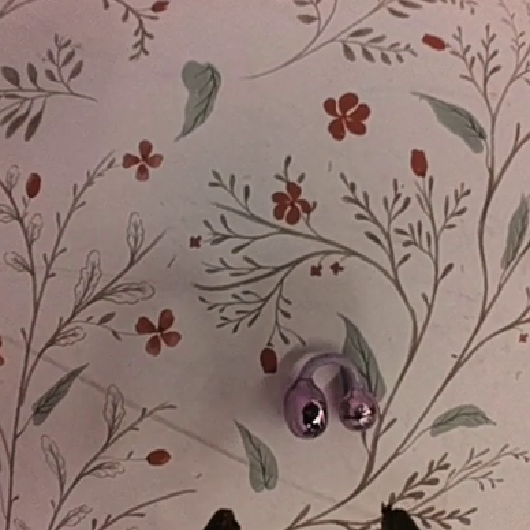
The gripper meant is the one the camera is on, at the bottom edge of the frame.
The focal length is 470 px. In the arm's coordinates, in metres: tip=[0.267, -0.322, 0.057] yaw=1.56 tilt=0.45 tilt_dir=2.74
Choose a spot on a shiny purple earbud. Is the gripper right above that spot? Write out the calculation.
Shiny purple earbud: pixel (306, 414)
Going straight down, the gripper lands at: (282, 444)
Error right in the image ~ 0.007 m
Error up in the image ~ 0.012 m
Image right, in the arm's axes = (cos(yaw), sin(yaw)) = (cos(1.56), sin(1.56)) = (0.011, 1.000)
Image up, in the arm's axes = (-sin(yaw), cos(yaw)) = (-1.000, 0.011)
Move = error right * image right + error up * image up = 0.007 * (0.011, 1.000) + 0.012 * (-1.000, 0.011) = (-0.012, 0.007) m
New position = tip + move = (0.267, -0.322) + (-0.012, 0.007) = (0.255, -0.315) m
Length of the move = sqrt((-0.012)**2 + 0.007**2) = 0.014 m
Lined up (within 0.02 m)? 0.014 < 0.02, so yes
